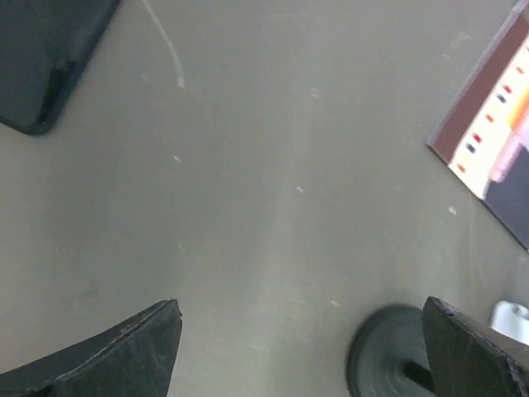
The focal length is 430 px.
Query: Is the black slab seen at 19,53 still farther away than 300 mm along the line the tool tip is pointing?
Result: Nope.
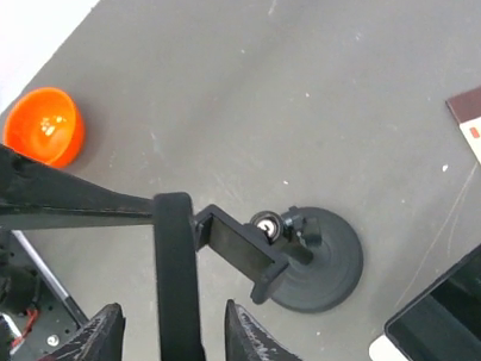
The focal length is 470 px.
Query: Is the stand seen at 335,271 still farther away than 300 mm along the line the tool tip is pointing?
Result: Nope.
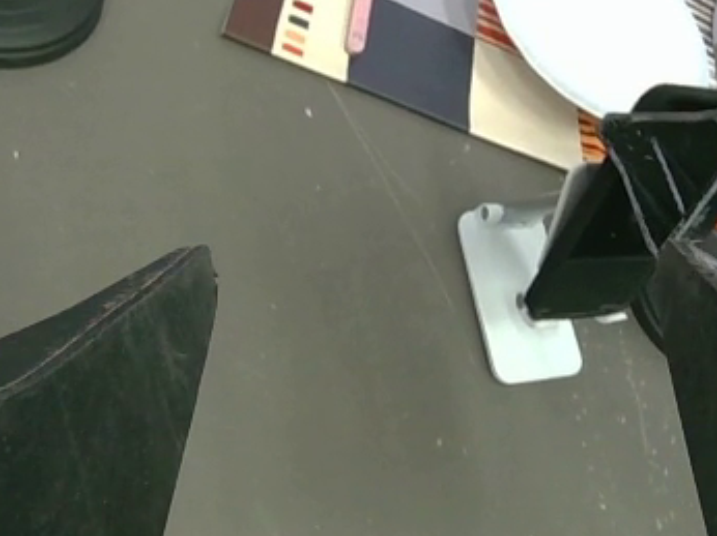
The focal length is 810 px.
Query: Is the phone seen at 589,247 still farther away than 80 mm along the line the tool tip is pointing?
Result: Yep.
